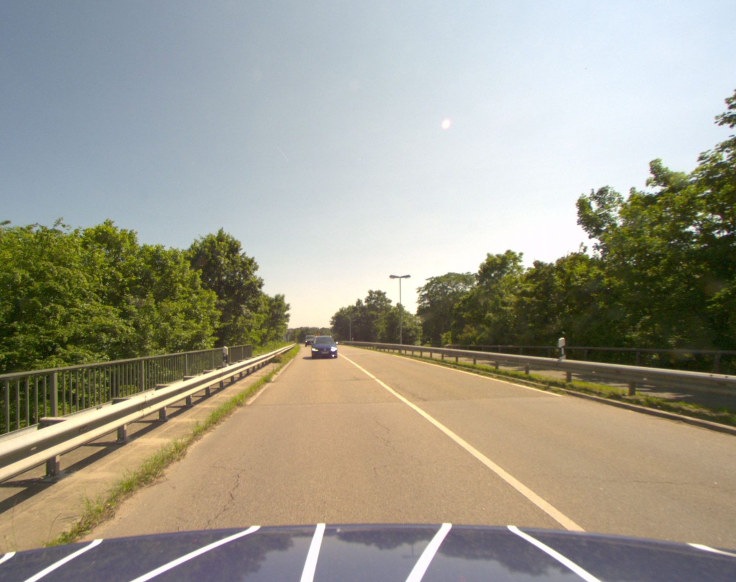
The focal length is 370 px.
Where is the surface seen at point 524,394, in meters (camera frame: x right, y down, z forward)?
(4.23, 2.88, 10.63)

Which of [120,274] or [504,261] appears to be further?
[504,261]

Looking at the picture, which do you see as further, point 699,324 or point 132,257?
point 132,257

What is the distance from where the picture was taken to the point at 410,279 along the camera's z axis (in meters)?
31.4

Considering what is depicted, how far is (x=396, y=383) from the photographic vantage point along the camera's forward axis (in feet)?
44.0

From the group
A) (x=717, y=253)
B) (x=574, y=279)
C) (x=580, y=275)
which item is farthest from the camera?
(x=580, y=275)

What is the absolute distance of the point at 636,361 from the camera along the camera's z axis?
47.1 feet

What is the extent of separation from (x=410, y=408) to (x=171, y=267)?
452 inches

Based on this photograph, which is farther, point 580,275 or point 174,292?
point 580,275

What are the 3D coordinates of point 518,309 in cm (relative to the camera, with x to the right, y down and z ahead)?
(793, 113, 2127)

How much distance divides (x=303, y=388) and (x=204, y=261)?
60.2 feet

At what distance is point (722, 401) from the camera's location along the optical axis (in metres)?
6.35

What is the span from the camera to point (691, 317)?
12.4 meters

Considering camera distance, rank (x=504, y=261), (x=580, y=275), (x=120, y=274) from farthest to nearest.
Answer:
(x=504, y=261), (x=580, y=275), (x=120, y=274)

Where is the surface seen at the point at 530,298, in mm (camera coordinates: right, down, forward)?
(8496, 550, 21300)

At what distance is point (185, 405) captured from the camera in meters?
7.06

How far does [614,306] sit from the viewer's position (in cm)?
1640

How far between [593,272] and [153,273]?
23375mm

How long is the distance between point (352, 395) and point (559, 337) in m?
13.8

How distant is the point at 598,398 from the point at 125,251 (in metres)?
16.8

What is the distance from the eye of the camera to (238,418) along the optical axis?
7.08 metres

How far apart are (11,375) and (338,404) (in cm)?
961

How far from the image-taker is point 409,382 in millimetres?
13646
